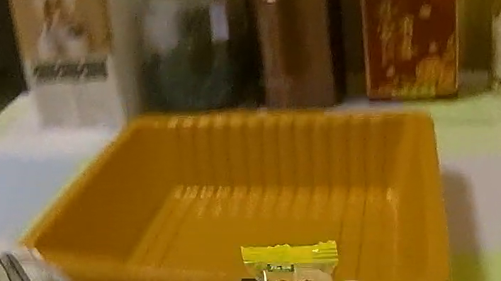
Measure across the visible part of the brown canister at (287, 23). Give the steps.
Real size ≈ 8.8 cm
Edge pixels: (256, 25), (336, 20)
Size in the image = √((336 − 256)² + (25 − 20)²) = 80 px
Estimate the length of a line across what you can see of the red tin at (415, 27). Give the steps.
Real size ≈ 10.5 cm
Edge pixels: (362, 28), (457, 27)
Size in the image = √((457 − 362)² + (28 − 27)²) = 95 px
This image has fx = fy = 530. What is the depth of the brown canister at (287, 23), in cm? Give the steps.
Depth = focal length × real size / size in the image = 530 × 8.8 / 80 = 58.3 cm
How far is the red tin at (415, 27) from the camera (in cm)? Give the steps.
Depth = focal length × real size / size in the image = 530 × 10.5 / 95 = 58.6 cm
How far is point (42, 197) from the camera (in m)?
0.49
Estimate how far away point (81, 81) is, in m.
0.58
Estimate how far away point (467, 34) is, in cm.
64.4
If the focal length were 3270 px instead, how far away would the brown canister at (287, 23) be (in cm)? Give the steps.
Depth = focal length × real size / size in the image = 3270 × 8.8 / 80 = 359.7 cm
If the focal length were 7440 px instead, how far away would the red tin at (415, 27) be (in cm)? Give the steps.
Depth = focal length × real size / size in the image = 7440 × 10.5 / 95 = 822.3 cm
